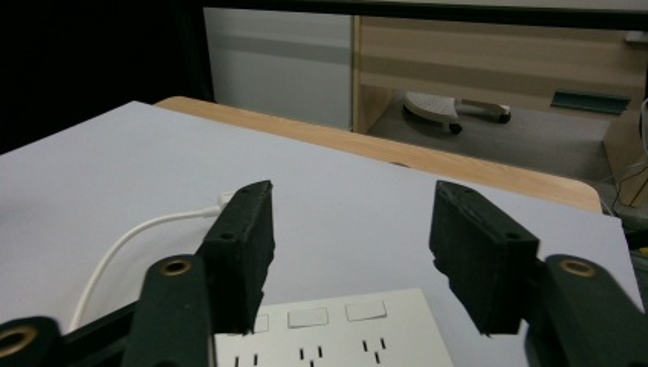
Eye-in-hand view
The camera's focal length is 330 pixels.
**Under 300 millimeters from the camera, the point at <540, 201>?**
No

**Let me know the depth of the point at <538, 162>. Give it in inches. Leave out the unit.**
61.2

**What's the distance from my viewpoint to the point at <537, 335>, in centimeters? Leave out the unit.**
6.6

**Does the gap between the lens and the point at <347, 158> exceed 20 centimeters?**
Yes

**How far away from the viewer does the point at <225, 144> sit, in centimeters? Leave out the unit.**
51.4

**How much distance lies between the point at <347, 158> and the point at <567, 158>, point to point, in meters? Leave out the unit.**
1.597

